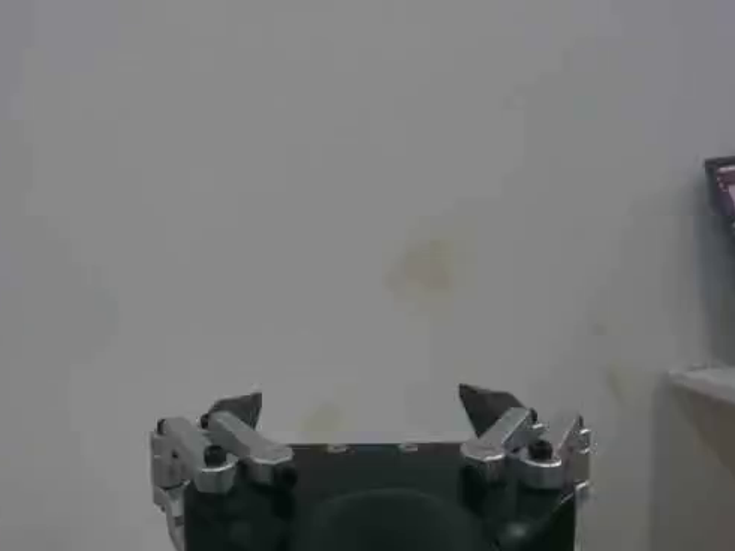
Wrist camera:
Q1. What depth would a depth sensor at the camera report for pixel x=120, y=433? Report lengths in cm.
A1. Around 58.1 cm

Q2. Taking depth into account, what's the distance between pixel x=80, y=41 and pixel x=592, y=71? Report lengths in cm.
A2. Around 65.0 cm

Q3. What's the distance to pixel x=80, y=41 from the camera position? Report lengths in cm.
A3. Around 58.9 cm

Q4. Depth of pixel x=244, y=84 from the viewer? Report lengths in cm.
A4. Around 60.2 cm

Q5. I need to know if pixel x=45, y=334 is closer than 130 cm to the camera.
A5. Yep

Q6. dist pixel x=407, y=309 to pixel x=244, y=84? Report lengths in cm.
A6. Around 34.6 cm

